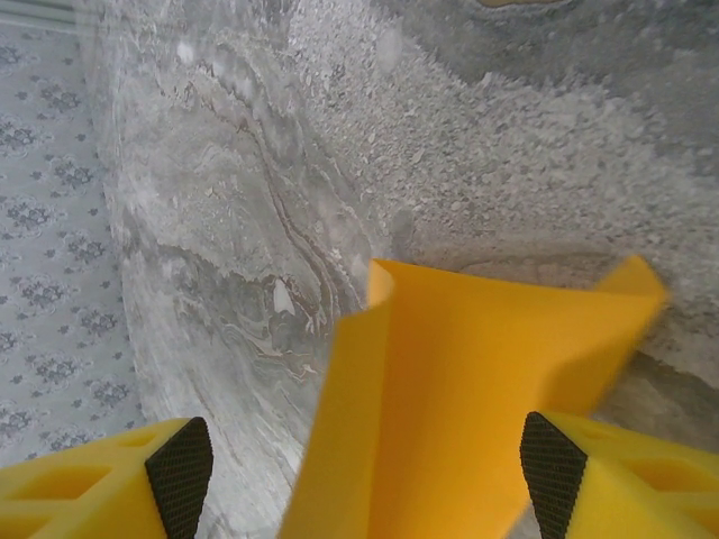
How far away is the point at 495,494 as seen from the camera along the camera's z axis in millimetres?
114

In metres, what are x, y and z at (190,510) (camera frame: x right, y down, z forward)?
(-0.033, 0.047, 0.085)

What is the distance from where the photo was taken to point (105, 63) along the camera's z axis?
0.485 meters

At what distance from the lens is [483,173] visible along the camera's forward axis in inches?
4.49

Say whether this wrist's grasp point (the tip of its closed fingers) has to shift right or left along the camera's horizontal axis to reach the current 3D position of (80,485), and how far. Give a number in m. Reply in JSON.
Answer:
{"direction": "left", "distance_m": 0.047}

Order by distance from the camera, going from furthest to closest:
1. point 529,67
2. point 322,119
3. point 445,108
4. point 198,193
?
point 198,193
point 322,119
point 445,108
point 529,67

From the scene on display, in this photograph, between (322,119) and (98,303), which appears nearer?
(322,119)

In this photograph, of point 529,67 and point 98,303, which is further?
point 98,303

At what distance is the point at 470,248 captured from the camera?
12.1 centimetres

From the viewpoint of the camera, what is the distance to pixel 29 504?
60mm

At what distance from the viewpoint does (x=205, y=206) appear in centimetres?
29.2

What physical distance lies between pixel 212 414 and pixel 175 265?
12.8 cm

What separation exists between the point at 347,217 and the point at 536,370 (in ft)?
0.295

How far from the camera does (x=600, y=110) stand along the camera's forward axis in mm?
89

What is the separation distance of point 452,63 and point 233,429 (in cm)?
28.7

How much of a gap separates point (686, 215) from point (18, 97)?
810mm

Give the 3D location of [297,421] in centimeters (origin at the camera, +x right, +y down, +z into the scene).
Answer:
(-3.3, 7.9, 22.8)

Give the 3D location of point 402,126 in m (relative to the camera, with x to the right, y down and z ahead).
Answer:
(0.013, -0.044, 0.135)

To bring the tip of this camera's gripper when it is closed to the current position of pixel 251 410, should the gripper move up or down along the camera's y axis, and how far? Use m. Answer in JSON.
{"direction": "down", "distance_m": 0.054}

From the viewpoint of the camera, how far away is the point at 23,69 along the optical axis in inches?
24.65

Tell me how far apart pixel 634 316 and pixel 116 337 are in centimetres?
76.0

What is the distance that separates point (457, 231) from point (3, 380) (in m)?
0.738

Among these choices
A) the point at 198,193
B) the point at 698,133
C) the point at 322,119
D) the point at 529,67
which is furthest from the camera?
the point at 198,193

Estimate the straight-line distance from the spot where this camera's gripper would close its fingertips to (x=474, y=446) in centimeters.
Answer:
3.8

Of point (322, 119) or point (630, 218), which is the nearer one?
point (630, 218)

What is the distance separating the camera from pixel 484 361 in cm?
11.0

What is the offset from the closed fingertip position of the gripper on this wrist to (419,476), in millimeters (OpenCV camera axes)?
(16, 26, 37)
